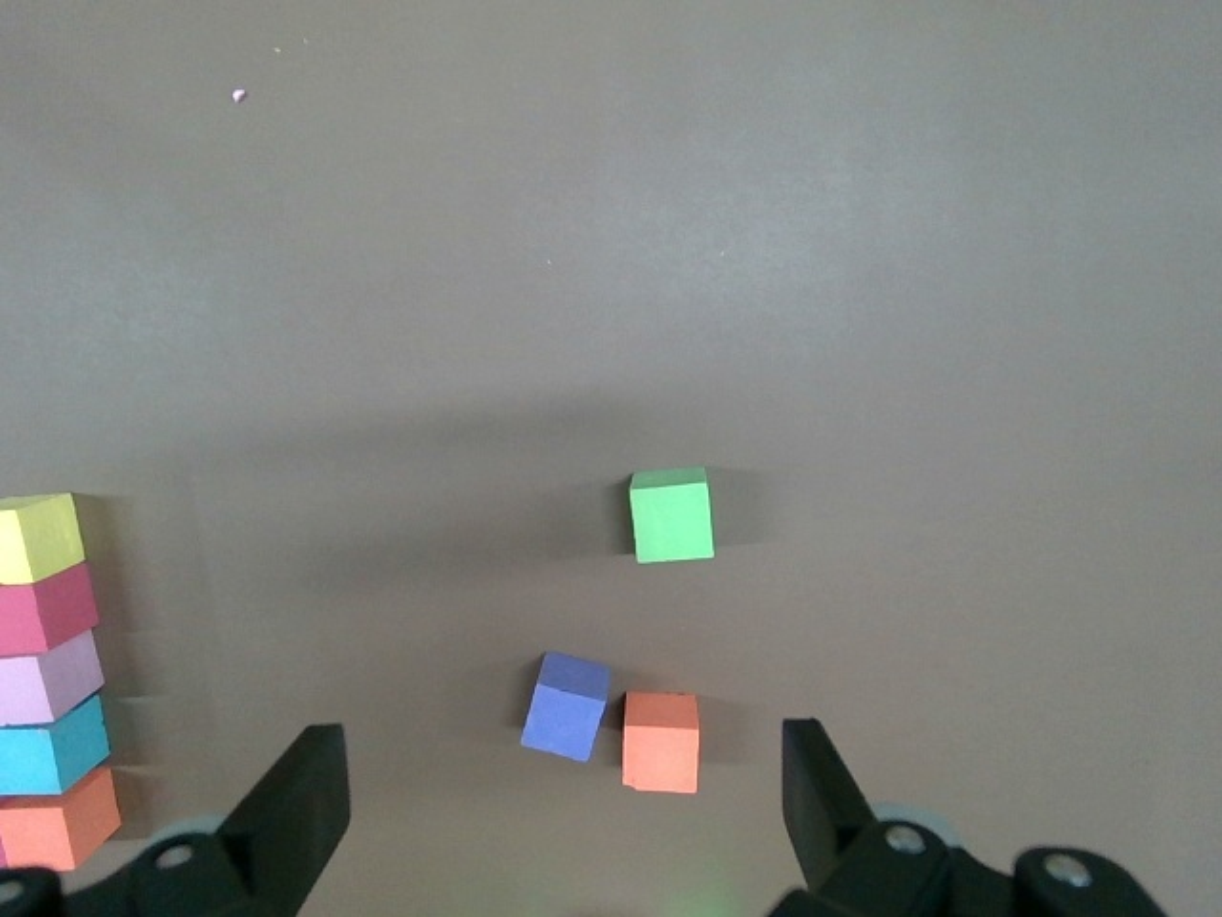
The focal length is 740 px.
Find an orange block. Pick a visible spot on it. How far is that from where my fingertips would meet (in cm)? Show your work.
Where the fingertips would meet: pixel (566, 730), depth ≈ 16.4 cm
Orange block: pixel (659, 721), depth ≈ 61.6 cm
Forward = object depth - fingertip depth = 61.6 - 16.4 = 45.2 cm
Right of the fingertips ≈ 4.8 cm
Down from the fingertips ≈ 15.7 cm
Straight-line distance = sqrt(forward^2 + right^2 + down^2) = sqrt(45.2^2 + 4.8^2 + 15.7^2) = 48.1 cm
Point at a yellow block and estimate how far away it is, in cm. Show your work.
Location: (41, 530)
Edge pixels: (36, 497), (43, 579)
Span in the image = sqrt((43 - 36)^2 + (579 - 497)^2) = 82 px
Real span ≈ 6.7 cm
Distance = focal length * real span / span in the image = 740 * 6.7 / 82 = 60.5 cm
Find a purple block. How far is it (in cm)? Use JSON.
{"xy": [44, 686], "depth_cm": 60.8}
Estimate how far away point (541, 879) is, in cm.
69.8
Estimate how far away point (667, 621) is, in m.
0.642
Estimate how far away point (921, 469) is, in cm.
60.9
